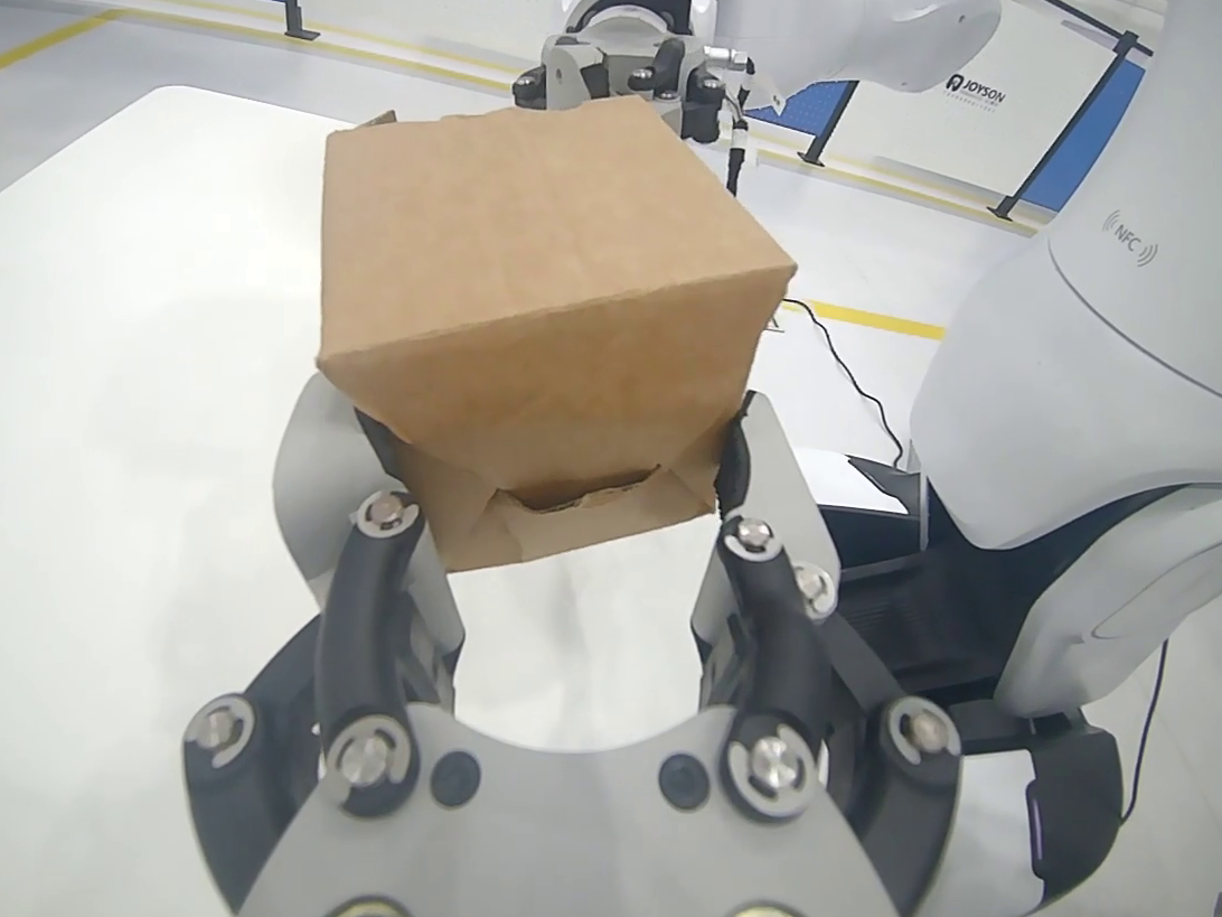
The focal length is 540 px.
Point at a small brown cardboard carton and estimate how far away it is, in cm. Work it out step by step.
Location: (548, 300)
Opposite edges: (320, 353), (772, 312)
Size in pixels = sqrt((772 - 320)^2 + (353 - 312)^2) = 454 px
True size: about 7.2 cm
Distance = focal length * true size / size in pixels = 540 * 7.2 / 454 = 8.6 cm
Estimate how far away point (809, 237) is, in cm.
233.7
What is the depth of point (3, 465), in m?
0.257
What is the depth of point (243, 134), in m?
0.557
